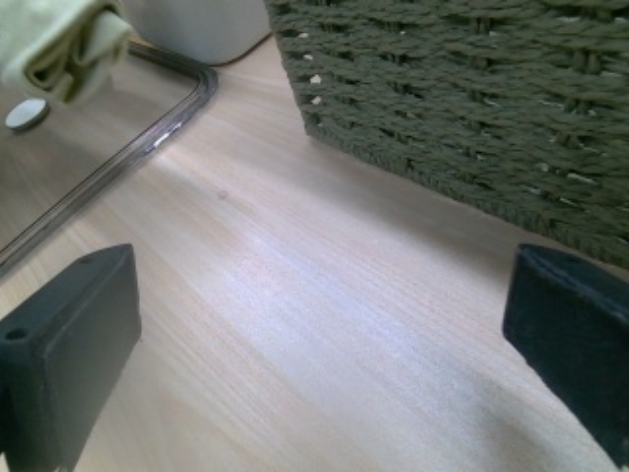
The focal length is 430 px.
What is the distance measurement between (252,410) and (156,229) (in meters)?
0.107

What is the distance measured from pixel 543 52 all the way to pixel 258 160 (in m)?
0.138

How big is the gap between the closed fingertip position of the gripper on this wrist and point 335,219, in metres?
0.070

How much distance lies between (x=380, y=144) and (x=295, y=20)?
5.8 cm

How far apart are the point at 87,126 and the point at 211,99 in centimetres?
9.6

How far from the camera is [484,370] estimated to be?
0.132 meters

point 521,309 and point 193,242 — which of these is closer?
point 521,309

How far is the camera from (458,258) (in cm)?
15.5

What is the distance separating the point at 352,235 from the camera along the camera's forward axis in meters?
0.174

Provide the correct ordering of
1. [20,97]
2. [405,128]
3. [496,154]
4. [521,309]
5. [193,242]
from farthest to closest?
[20,97] > [193,242] > [405,128] > [496,154] > [521,309]

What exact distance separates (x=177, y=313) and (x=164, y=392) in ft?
0.105

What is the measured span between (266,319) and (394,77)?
0.321 ft

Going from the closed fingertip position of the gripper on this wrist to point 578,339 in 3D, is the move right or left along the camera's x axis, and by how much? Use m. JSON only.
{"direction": "right", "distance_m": 0.046}

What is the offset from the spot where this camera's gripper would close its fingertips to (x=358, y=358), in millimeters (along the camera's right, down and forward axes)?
(14, 35, 30)

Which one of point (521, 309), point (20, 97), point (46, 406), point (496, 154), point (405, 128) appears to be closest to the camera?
point (46, 406)

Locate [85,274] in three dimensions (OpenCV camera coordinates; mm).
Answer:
(-43, 7, 78)

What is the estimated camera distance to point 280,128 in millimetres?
227

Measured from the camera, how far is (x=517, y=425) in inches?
4.76

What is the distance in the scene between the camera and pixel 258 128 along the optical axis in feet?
0.762

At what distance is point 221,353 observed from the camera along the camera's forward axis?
6.19 inches

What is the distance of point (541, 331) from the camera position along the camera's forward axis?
87mm

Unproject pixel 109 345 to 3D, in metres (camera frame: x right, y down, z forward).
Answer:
(-0.040, 0.021, 0.079)

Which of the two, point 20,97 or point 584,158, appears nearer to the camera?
point 584,158

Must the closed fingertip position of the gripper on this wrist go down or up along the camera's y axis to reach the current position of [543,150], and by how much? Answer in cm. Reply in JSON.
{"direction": "up", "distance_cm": 3.1}

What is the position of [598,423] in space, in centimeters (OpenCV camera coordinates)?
(4.7, 3.1, 7.4)

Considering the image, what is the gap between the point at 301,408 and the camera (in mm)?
138

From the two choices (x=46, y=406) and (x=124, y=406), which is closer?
(x=46, y=406)
